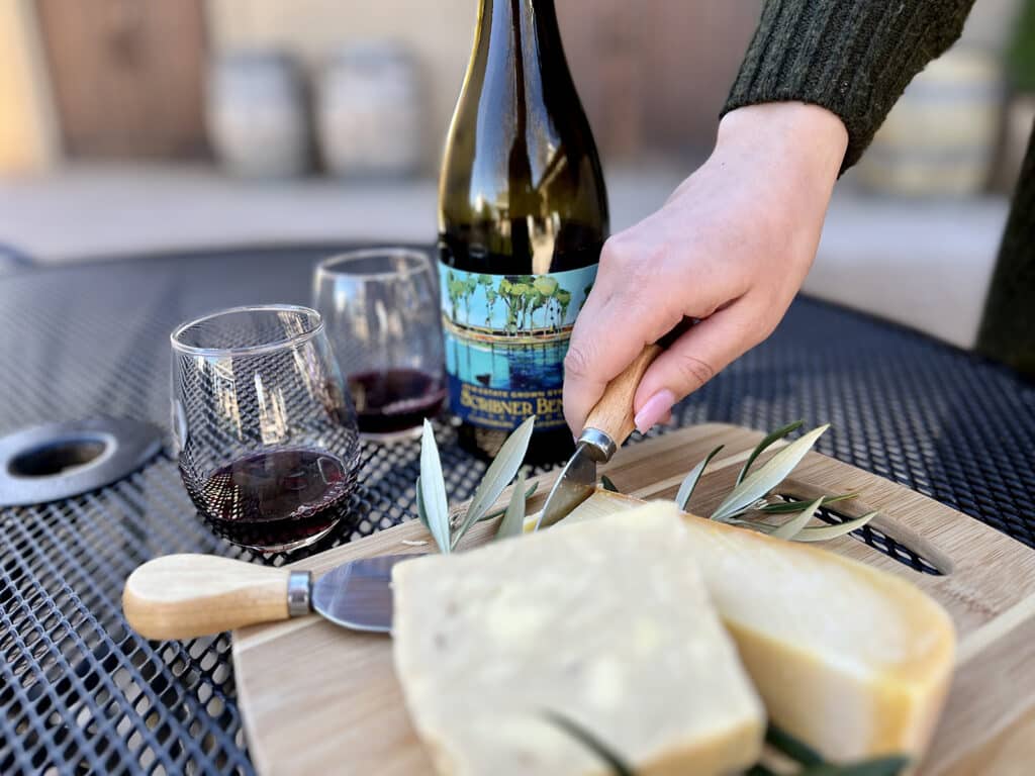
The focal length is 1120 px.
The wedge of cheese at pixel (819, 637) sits 13.8 in from the camera.
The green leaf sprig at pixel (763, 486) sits 17.7 in from the camera.
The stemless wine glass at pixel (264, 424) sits 17.9 in from the camera.
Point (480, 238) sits 21.9 in from the camera.
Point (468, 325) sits 19.7 in from the camera.
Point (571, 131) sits 21.8 in from the camera.
